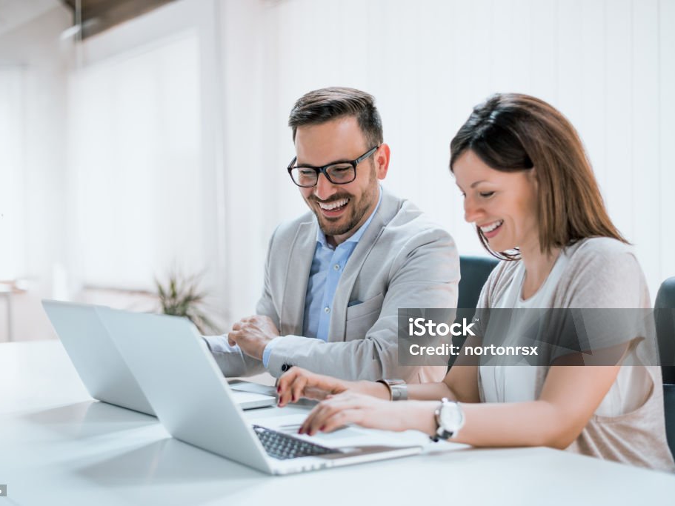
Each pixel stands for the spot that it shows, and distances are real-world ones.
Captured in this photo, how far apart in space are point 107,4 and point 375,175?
3.78m

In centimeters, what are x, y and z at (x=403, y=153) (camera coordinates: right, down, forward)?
(34, -52, 400)

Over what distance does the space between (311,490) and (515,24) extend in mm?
2820

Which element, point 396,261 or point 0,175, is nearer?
point 396,261

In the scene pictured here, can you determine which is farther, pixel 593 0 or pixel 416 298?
pixel 593 0

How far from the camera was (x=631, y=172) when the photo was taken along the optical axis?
3007 millimetres

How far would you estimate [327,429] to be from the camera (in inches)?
47.3

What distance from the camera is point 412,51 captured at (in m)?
3.92

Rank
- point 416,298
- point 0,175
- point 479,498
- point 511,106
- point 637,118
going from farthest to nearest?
point 0,175 → point 637,118 → point 416,298 → point 511,106 → point 479,498

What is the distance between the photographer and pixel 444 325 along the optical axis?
83.9 inches

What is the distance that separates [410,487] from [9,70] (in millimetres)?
4506

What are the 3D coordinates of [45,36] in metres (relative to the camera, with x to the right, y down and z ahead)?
(-1.90, -1.41, 4.97)

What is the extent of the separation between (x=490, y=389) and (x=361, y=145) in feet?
2.93

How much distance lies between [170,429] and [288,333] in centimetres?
99

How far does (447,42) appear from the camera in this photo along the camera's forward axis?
3.72 meters

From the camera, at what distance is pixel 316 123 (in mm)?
2206

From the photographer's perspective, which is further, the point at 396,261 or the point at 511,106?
the point at 396,261

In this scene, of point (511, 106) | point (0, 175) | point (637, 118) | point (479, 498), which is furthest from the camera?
point (0, 175)

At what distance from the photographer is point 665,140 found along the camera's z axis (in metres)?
2.88

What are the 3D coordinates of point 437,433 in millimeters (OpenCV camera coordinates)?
(162, 294, 1248)

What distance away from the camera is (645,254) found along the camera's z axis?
2989mm

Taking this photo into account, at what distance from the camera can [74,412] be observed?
1.66m

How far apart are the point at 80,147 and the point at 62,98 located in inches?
14.0
